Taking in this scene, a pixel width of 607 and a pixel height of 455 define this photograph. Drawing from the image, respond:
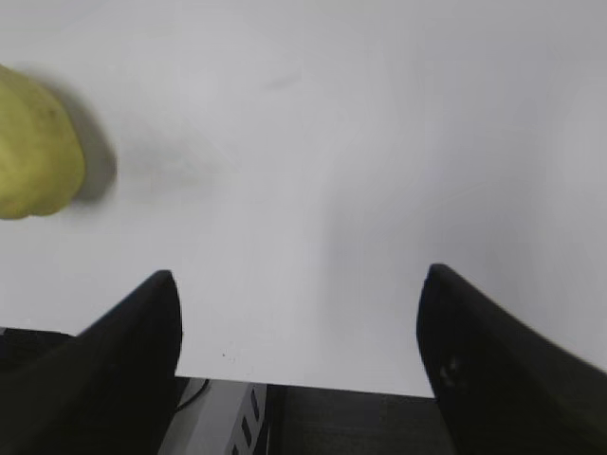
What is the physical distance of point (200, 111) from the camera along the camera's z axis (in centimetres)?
26.3

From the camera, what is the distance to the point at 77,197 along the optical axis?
276 millimetres

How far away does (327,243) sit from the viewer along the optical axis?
277mm

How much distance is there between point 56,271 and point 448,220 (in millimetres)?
238

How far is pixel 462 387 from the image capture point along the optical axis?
0.10 meters

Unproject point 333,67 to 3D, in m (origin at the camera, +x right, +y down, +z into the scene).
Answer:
(0.015, -0.078, 0.256)

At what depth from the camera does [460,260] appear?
0.28m

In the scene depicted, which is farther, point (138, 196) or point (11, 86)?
point (138, 196)

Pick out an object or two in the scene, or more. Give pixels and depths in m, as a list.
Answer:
- yellow fruit (36, 142): 0.222 m

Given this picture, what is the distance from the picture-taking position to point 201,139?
267 mm

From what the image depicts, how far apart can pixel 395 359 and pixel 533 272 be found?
0.320ft

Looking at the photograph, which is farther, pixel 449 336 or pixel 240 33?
pixel 240 33

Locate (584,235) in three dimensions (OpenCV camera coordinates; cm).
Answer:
(16.1, 1.5, 27.2)

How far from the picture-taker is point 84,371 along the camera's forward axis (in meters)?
0.08

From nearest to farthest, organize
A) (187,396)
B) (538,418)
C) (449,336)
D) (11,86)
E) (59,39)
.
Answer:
(538,418) → (449,336) → (11,86) → (59,39) → (187,396)

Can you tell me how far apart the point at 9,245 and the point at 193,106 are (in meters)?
0.14

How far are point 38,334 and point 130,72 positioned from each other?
0.18m

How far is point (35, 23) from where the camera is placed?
10.09 inches
